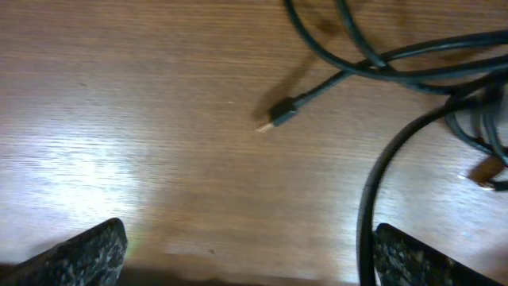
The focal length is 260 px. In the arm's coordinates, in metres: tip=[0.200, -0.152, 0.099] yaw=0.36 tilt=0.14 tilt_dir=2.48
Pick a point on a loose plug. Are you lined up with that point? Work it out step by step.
Loose plug: pixel (273, 119)
Going straight down, the gripper lands at: (264, 139)
Gap right in the picture: about 0.006 m
Gap up in the picture: about 0.016 m
Picture right, in the arm's axes = (cos(yaw), sin(yaw)) = (cos(0.36), sin(0.36)) = (0.936, 0.352)
Picture up, in the arm's axes = (-sin(yaw), cos(yaw)) = (-0.352, 0.936)
Move = gap right * picture right + gap up * picture up = 0.006 * (0.936, 0.352) + 0.016 * (-0.352, 0.936) = (0.000, 0.017) m
Target = tip + move = (0.200, -0.152) + (0.000, 0.017) = (0.200, -0.135) m
Distance to move = sqrt(0.000^2 + 0.017^2) = 0.017 m
Lined up (within 0.02 m)? 0.017 < 0.02, so yes
